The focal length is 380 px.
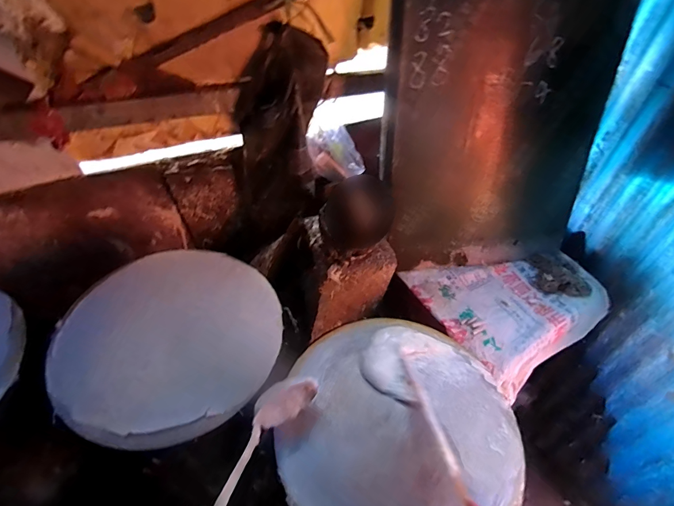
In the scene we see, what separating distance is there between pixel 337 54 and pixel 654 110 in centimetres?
69.7

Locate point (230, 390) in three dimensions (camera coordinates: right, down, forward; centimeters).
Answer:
(-17.0, 21.9, 60.2)

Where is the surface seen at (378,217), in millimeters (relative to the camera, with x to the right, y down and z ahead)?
(93, -81, 849)

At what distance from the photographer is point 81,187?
32.88 inches

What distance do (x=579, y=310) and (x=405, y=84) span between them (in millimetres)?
689

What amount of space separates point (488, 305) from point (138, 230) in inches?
35.61

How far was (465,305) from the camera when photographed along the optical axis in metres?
0.926

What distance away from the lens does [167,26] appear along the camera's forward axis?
0.669 meters

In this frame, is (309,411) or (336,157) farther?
(336,157)

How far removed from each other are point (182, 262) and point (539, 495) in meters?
1.406

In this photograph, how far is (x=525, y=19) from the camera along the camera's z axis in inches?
29.70

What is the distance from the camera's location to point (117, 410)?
55.8cm

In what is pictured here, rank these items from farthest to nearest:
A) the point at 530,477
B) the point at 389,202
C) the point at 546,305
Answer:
the point at 530,477 → the point at 546,305 → the point at 389,202

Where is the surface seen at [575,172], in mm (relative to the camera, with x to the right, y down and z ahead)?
(606, -205, 960)

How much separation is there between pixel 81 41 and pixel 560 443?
167.0cm

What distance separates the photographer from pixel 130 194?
34.88 inches

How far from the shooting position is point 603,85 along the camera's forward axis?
33.15 inches

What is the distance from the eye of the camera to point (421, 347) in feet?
2.199

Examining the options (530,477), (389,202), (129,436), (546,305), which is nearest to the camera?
(129,436)

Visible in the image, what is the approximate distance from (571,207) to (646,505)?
883 mm

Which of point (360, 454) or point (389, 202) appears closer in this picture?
point (360, 454)

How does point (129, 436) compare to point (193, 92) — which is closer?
point (129, 436)

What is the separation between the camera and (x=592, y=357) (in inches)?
42.88
